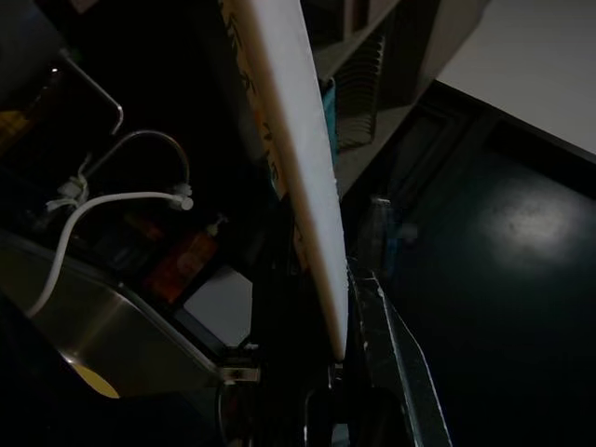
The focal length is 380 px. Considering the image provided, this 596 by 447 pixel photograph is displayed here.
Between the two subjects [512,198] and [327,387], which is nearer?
[327,387]

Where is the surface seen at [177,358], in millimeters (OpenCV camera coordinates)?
(-272, 302, 811)

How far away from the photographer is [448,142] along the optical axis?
4.161ft

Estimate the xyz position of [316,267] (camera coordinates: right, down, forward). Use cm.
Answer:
(0.2, 0.8, 6.4)

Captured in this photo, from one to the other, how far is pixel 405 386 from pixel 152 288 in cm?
96.6

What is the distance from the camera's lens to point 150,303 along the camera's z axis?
89.2 cm

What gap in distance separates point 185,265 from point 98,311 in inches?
9.43

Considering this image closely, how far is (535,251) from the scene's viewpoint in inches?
45.30

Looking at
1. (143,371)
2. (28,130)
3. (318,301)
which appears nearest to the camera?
(318,301)

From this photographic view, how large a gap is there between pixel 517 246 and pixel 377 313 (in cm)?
126.4

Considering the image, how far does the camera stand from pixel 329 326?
0.227 feet

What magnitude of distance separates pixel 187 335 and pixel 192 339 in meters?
0.016

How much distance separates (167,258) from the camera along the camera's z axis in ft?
3.209

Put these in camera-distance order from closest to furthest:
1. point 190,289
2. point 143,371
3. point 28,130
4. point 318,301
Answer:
point 318,301, point 28,130, point 143,371, point 190,289

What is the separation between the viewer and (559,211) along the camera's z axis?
3.868ft

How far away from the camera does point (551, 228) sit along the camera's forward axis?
116.6cm

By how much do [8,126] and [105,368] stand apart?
51.8 cm

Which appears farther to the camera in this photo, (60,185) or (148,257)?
(148,257)

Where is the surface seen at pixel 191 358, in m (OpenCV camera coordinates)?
(-0.243, 0.302, 0.816)

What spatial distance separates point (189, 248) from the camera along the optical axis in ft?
3.220

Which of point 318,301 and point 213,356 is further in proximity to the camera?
point 213,356

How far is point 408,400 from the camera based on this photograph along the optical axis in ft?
0.207

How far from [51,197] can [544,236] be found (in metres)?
1.304
